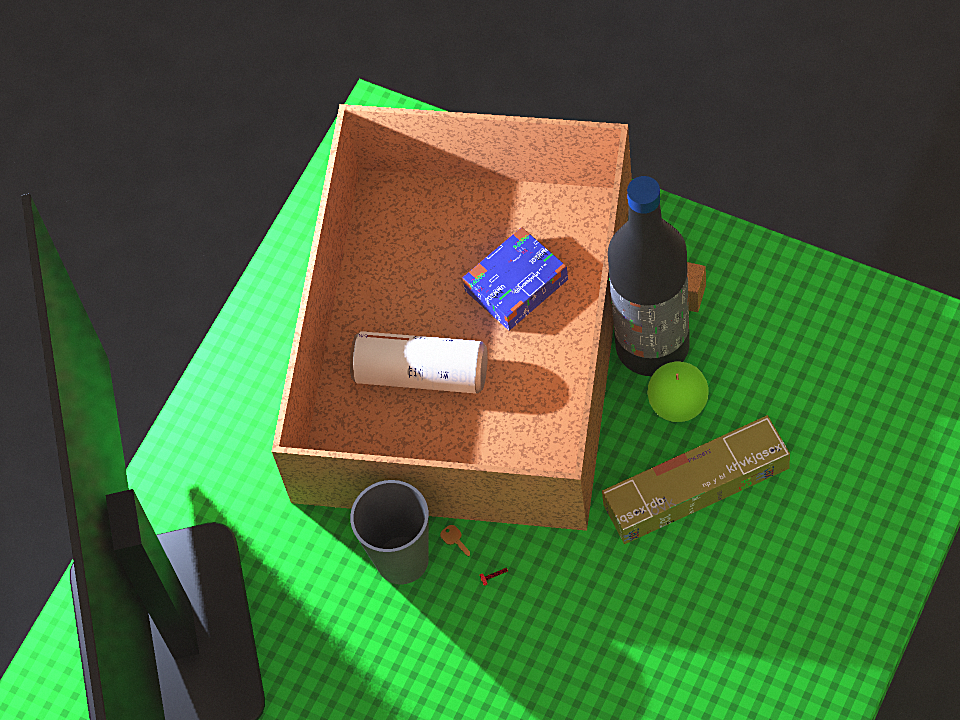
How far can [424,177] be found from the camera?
266.8 cm

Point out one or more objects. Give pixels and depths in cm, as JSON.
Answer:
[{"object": "box", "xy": [696, 479], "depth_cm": 243.9}, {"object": "cup", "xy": [393, 529], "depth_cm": 246.0}]

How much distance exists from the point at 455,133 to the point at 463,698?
593mm

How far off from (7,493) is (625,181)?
128.6 centimetres

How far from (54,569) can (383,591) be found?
3.588 feet

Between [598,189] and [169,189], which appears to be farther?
[169,189]

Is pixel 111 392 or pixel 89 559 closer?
pixel 89 559

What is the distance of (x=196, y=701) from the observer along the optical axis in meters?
2.406

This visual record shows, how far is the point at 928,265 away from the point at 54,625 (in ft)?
5.078

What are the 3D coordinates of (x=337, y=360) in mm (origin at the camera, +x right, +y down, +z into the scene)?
(-147, 1, 2574)

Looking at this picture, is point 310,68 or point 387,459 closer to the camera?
point 387,459

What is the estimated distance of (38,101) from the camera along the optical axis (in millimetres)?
3795

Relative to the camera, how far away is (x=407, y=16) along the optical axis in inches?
149.88

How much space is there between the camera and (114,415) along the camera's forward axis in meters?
2.410

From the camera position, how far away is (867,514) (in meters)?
2.445

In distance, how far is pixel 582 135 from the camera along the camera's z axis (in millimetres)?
2557

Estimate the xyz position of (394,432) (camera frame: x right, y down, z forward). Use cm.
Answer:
(-8.7, 7.4, 253.0)

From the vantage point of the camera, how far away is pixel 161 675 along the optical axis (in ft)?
7.946
